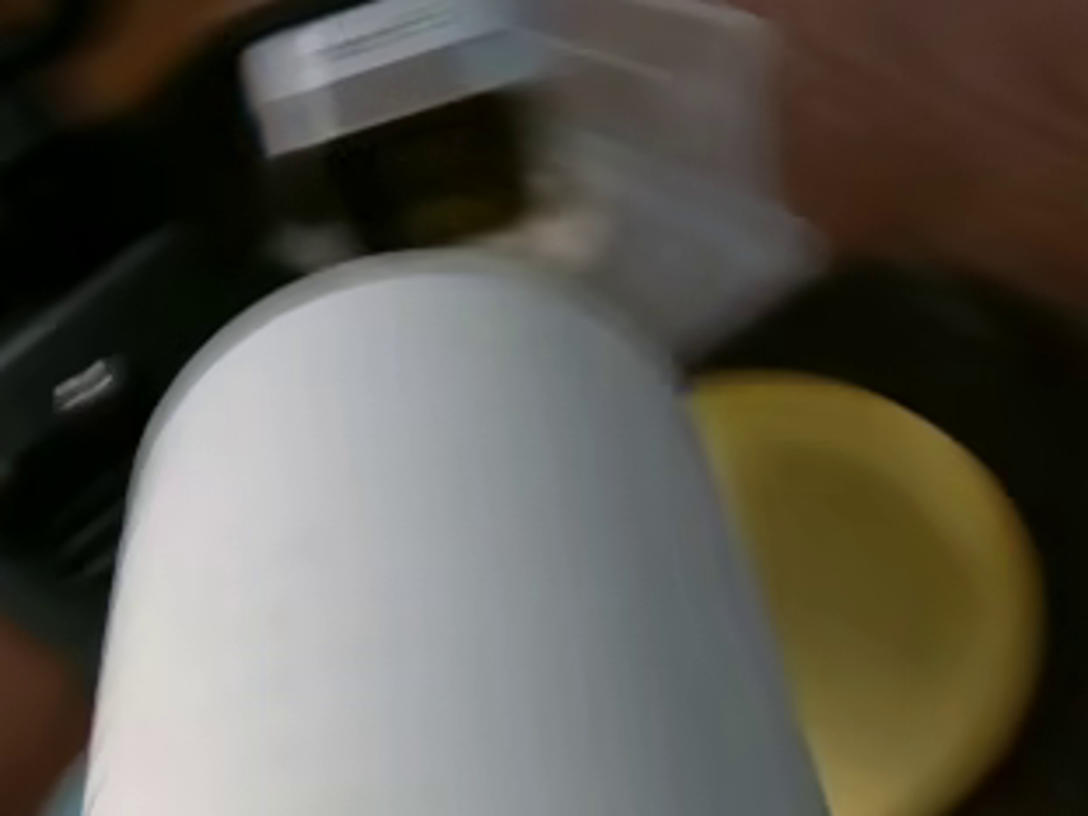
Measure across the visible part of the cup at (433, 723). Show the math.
Real span ≈ 5.7 cm
Edges: (96, 723), (792, 723)
Span in the image = 792 - 96 = 696 px
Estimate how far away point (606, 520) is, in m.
0.10
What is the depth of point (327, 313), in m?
0.11
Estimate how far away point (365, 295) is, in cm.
10.9
